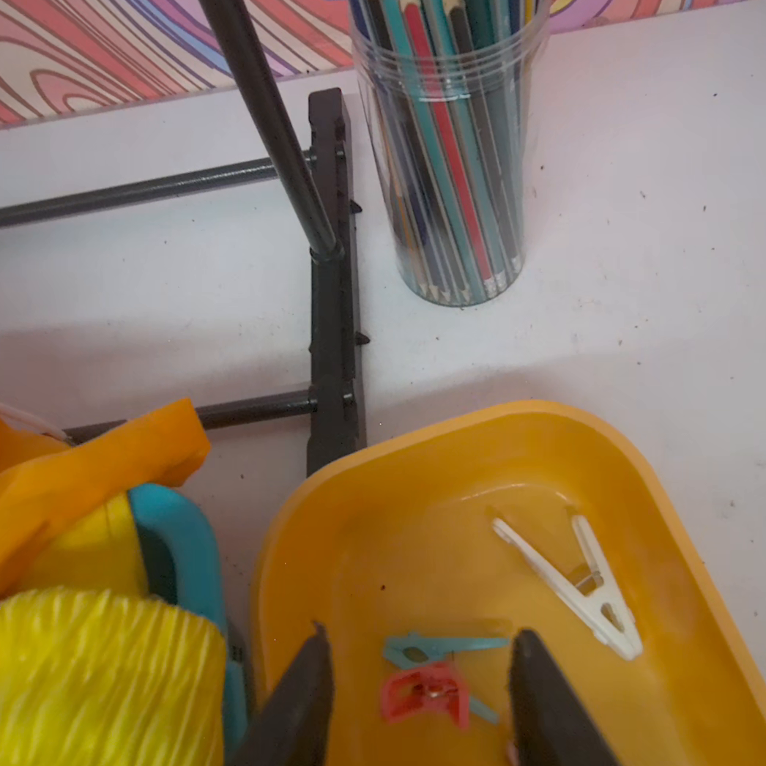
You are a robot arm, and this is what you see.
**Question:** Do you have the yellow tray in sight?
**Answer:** yes

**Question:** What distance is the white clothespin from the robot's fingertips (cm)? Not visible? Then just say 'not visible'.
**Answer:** 15.7cm

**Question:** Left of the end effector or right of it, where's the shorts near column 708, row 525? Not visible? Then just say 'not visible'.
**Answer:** not visible

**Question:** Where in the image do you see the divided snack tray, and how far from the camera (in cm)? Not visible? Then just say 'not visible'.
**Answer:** not visible

